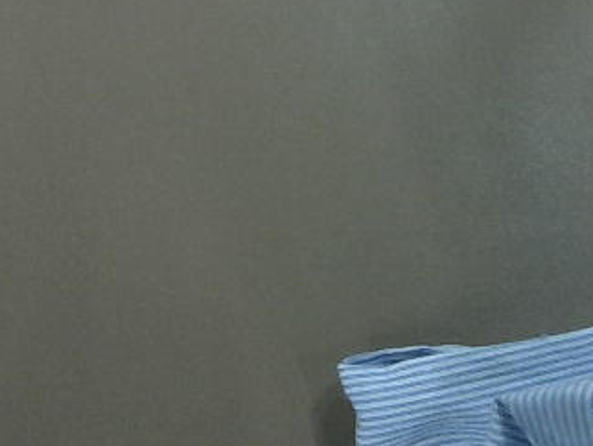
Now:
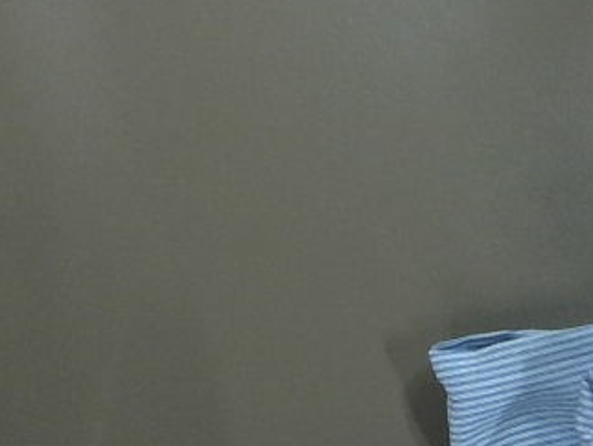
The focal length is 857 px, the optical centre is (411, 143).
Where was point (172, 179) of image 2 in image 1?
[79, 171]
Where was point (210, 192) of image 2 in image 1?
[120, 187]
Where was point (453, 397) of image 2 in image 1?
[362, 415]
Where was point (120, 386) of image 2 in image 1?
[4, 389]
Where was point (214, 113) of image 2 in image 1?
[131, 103]
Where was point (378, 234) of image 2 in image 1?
[296, 239]
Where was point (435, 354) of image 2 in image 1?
[344, 368]
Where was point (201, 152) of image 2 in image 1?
[114, 143]
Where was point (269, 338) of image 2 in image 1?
[170, 344]
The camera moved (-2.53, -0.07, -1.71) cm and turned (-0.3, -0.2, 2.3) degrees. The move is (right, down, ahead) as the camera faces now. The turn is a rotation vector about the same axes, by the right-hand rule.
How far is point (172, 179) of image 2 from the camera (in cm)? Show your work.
Same point in image 1: (79, 171)
Lens distortion: small
Without the rotation = (79, 171) rotated by (0.3, 0.2, -2.3) degrees = (84, 180)
Parallax in x = 84 - 172 = -88 px
Pixels from centre = 84 - 411 = -327 px
Depth = (focal length × move right - pixels from centre × move ahead) / parallax = (857 × (-2.53) - (-327) × (-1.71)) / (-88) = (-2168.21 - 559.17) / (-88) = -2727.38 / (-88) = 31.0 cm
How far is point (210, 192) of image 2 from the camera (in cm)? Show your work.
Same point in image 1: (120, 187)
Lens distortion: small
Without the rotation = (120, 187) rotated by (0.3, 0.2, -2.3) degrees = (125, 194)
Parallax in x = 125 - 210 = -85 px
Pixels from centre = 125 - 411 = -286 px
Depth = (focal length × move right - pixels from centre × move ahead) / parallax = (857 × (-2.53) - (-286) × (-1.71)) / (-85) = (-2168.21 - 489.06) / (-85) = -2657.27 / (-85) = 31.3 cm
